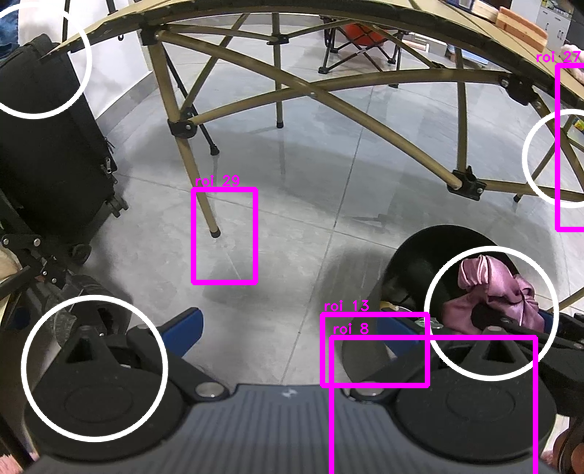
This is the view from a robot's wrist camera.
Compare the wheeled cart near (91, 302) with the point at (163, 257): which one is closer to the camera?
wheeled cart near (91, 302)
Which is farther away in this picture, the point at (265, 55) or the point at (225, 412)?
point at (265, 55)
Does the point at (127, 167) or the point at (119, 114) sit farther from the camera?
point at (119, 114)
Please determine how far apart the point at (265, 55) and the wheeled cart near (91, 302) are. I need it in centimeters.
129.5
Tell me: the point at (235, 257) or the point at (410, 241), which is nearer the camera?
point at (410, 241)
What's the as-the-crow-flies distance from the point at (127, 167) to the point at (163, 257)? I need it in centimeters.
40.0
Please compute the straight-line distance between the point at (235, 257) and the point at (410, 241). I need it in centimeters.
39.0
